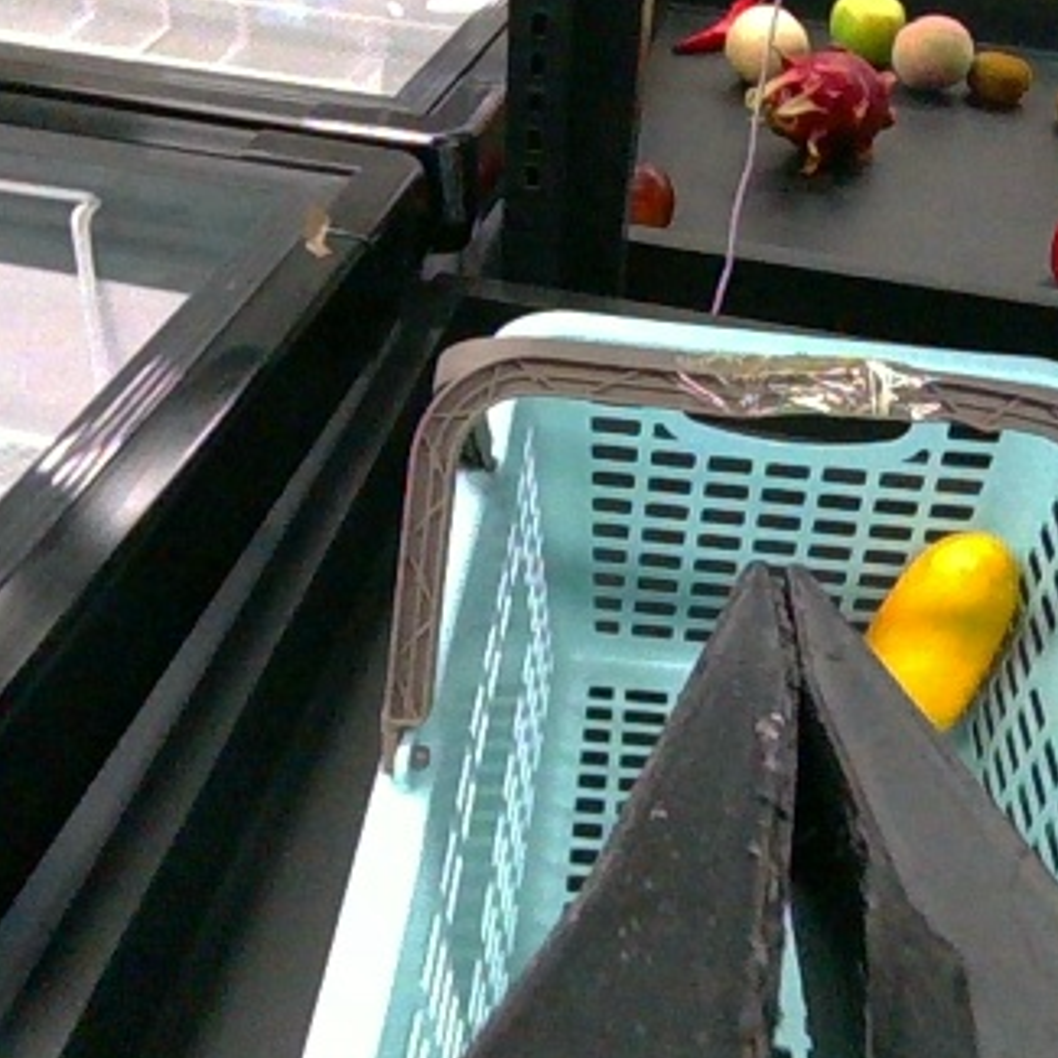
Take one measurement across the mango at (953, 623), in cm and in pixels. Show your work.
Physical span: about 5.6 cm
Edge pixels: (896, 587), (1000, 653)
Span in the image = sqrt((1000 - 896)^2 + (653 - 587)^2) = 123 px
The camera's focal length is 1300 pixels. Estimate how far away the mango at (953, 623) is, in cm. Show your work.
Depth = focal length * physical span / span in the image = 1300 * 5.6 / 123 = 59.2 cm
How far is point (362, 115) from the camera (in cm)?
86.9
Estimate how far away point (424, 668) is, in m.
0.377
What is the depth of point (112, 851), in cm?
49.4
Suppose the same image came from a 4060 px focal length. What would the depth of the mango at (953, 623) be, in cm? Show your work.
Depth = focal length * physical span / span in the image = 4060 * 5.6 / 123 = 184.8 cm
